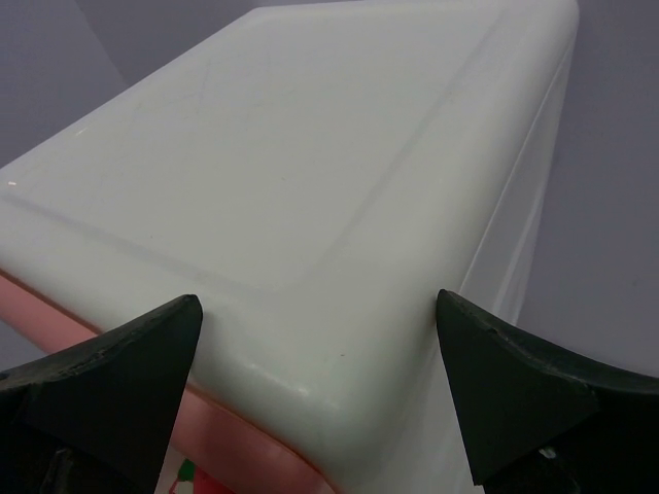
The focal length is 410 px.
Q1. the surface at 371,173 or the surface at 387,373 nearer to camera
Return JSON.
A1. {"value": "surface at 387,373"}

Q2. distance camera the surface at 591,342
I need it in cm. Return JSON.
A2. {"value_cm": 54.7}

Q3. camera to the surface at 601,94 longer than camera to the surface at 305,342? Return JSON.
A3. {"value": true}

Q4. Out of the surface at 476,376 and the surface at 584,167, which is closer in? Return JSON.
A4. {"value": "surface at 476,376"}

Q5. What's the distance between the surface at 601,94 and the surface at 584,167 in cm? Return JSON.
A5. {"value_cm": 7.2}

